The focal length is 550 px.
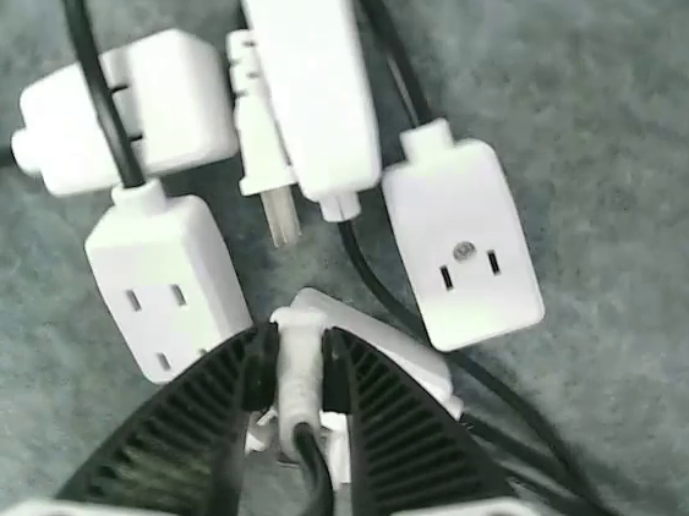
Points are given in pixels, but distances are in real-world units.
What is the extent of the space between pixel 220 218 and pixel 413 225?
5.6 cm

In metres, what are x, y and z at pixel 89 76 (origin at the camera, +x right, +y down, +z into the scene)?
(-0.059, -0.042, 0.129)

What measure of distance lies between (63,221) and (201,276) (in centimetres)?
5.1

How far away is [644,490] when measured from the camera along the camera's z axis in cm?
16.9

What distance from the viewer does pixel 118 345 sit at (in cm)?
16.9

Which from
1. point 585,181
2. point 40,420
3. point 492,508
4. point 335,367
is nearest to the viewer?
point 492,508

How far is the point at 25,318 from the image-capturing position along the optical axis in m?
0.168

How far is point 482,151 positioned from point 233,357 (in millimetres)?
75

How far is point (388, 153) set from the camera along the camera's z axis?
14.7cm

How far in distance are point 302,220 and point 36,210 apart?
0.077 meters

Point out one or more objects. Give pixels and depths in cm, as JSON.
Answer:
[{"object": "white block", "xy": [419, 362], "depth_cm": 15.3}]

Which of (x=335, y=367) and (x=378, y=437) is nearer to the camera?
(x=378, y=437)

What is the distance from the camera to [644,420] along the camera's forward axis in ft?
0.532

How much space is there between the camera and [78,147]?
0.137 m

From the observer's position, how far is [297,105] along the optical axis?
0.123m

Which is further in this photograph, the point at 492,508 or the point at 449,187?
the point at 449,187

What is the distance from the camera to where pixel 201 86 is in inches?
5.23

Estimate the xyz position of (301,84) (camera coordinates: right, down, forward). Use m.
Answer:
(-0.009, -0.038, 0.122)
